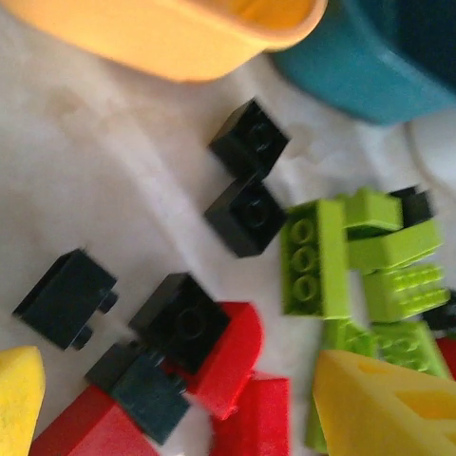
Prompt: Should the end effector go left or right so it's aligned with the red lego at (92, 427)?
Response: Left.

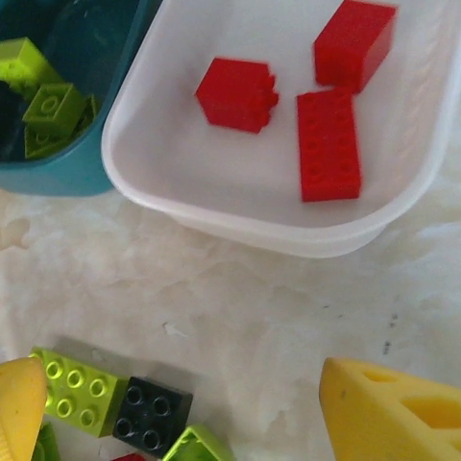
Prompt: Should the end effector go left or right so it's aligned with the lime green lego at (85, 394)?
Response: Left.

